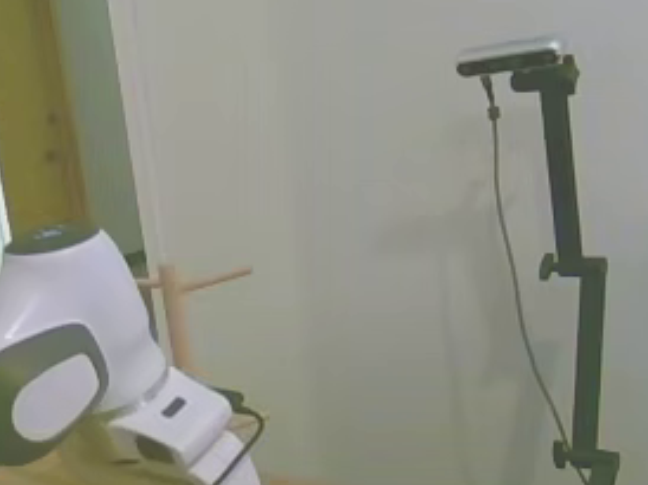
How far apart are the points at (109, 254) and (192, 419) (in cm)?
13.6
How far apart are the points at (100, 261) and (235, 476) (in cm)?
19.0
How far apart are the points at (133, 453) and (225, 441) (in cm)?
7.0
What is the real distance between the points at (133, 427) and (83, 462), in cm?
13.1
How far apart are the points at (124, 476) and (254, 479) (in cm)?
11.9
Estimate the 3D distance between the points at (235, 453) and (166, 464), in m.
0.052
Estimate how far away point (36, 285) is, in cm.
62.7
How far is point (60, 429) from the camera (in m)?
0.625
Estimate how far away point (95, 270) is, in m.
0.644
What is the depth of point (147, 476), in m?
0.742
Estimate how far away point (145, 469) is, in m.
0.743
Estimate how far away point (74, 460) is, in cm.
80.3
